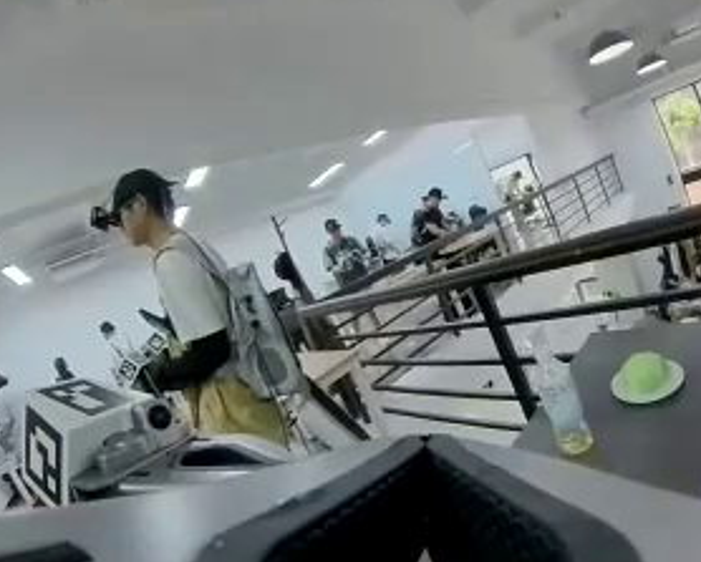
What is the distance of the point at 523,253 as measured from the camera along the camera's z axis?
1058 millimetres

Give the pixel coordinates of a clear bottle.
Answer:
(563, 412)

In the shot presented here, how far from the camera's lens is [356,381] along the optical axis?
189.8 cm

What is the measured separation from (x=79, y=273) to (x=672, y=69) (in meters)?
8.623

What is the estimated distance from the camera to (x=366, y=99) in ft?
9.292

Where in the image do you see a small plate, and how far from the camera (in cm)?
(654, 396), 53.7 cm

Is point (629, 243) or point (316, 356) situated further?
point (316, 356)

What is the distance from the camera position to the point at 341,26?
2.650m

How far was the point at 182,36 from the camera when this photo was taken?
206.5 cm

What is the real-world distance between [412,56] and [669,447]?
3460 mm

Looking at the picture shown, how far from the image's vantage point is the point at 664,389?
537 mm

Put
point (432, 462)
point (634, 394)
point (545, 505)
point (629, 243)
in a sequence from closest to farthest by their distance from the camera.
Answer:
point (545, 505) < point (432, 462) < point (634, 394) < point (629, 243)

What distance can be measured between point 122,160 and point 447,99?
2.774 m

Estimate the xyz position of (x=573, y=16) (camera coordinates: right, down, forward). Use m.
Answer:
(2.588, -3.261, 3.479)

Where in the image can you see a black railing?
[679, 240]

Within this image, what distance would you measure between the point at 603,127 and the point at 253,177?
5.032 meters

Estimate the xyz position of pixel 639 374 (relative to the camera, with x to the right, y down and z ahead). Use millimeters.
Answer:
(521, 184, 566)

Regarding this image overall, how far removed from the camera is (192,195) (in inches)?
176.56

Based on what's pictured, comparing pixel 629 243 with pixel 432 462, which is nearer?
pixel 432 462

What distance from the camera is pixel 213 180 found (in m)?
4.548
